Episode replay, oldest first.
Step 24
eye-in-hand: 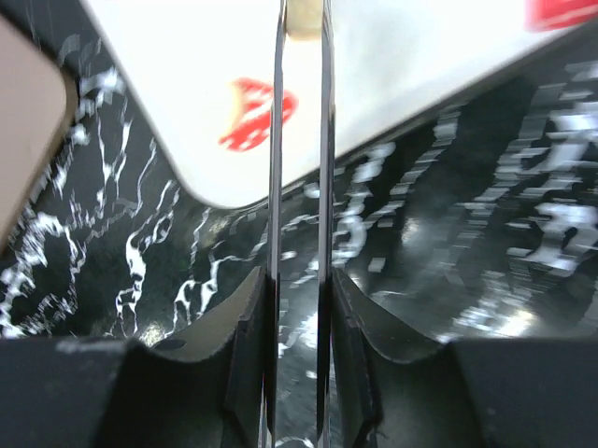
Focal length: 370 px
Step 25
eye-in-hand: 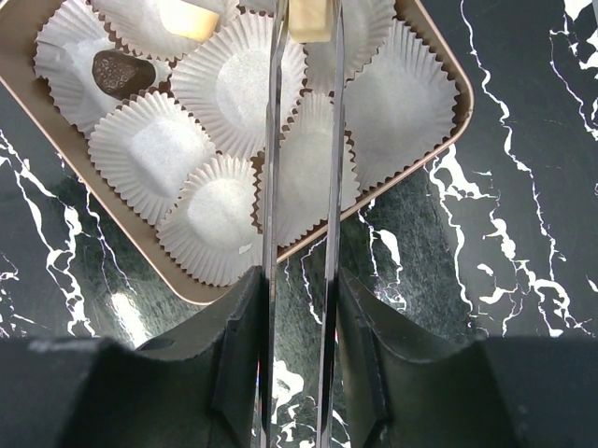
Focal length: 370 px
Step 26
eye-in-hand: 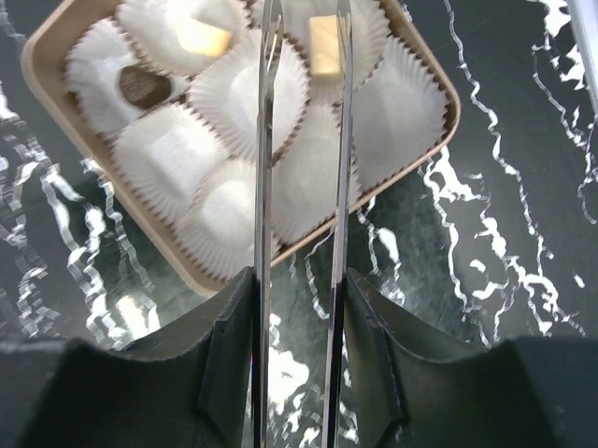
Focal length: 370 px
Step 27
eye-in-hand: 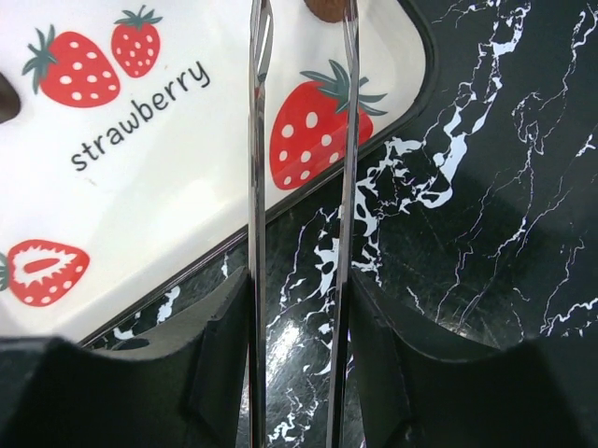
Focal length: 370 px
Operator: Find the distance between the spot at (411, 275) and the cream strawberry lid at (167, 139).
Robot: 182 millimeters
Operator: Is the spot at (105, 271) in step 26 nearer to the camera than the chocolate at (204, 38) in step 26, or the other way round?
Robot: the chocolate at (204, 38) in step 26
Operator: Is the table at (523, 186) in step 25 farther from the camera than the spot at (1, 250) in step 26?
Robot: no
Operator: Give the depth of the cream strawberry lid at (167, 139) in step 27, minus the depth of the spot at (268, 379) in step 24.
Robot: 110 millimeters
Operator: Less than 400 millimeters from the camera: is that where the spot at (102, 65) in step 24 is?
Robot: yes
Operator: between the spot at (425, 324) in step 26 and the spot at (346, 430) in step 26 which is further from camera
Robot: the spot at (346, 430) in step 26
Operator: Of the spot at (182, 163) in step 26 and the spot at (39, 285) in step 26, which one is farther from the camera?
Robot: the spot at (39, 285) in step 26
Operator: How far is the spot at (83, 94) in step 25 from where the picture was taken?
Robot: 225 millimeters
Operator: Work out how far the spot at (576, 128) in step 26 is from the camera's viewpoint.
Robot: 233 millimeters
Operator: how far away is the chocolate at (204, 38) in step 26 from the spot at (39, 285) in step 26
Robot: 243 millimeters
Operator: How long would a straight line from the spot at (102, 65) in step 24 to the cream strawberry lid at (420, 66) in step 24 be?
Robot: 216 millimeters
